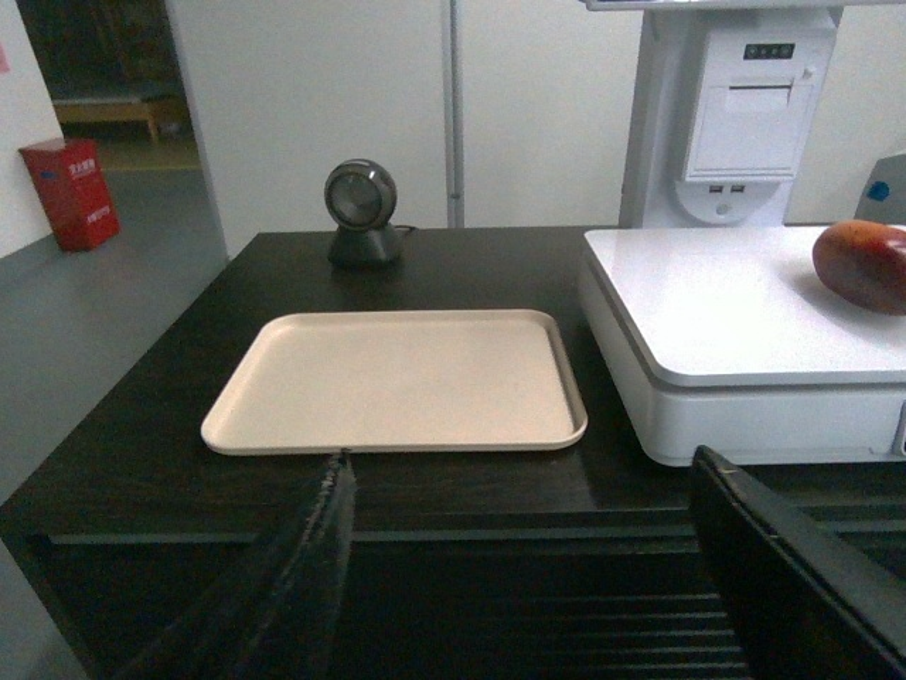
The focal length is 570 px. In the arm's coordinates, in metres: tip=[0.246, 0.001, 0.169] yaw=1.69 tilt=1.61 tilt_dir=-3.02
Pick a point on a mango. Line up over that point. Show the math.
Mango: pixel (865, 264)
Going straight down, the gripper lands: below the image
Gap right in the image ≈ 0.275 m
Gap up in the image ≈ 0.305 m
Image right, in the arm's axes = (cos(yaw), sin(yaw)) = (cos(1.69), sin(1.69)) = (-0.119, 0.993)
Image up, in the arm's axes = (-sin(yaw), cos(yaw)) = (-0.993, -0.119)
Move = gap right * image right + gap up * image up = 0.275 * (-0.119, 0.993) + 0.305 * (-0.993, -0.119) = (-0.336, 0.237) m
New position = tip + move = (0.246, 0.001) + (-0.336, 0.237) = (-0.090, 0.238) m
Length of the move = sqrt((-0.336)^2 + 0.237^2) = 0.411 m
Lined up before moving (within 0.02 m)? 0.411 >= 0.02, so no
